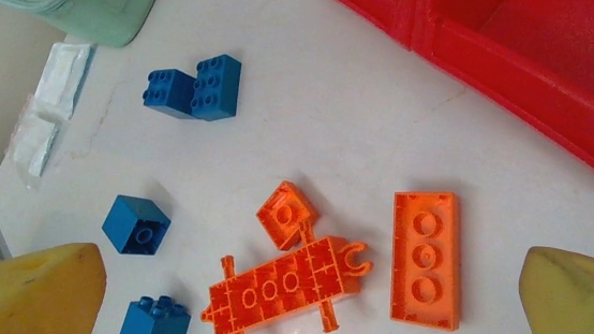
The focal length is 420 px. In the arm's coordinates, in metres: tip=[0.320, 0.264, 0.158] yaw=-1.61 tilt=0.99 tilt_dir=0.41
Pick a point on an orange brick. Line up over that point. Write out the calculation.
Orange brick: pixel (424, 298)
Going straight down, the gripper lands at: (474, 278)
Offset right in the picture ≈ -0.024 m
Offset up in the picture ≈ -0.010 m
Picture right, in the arm's axes = (cos(yaw), sin(yaw)) = (cos(-1.61), sin(-1.61)) = (-0.039, -0.999)
Picture up, in the arm's axes = (-sin(yaw), cos(yaw)) = (0.999, -0.039)
Move = offset right * picture right + offset up * picture up = -0.024 * (-0.039, -0.999) + (-0.010) * (0.999, -0.039) = (-0.009, 0.024) m
New position = tip + move = (0.320, 0.264) + (-0.009, 0.024) = (0.311, 0.288) m
Distance to move = sqrt((-0.009)^2 + 0.024^2) = 0.026 m
Lined up before moving (within 0.02 m)? 0.026 >= 0.02, so no
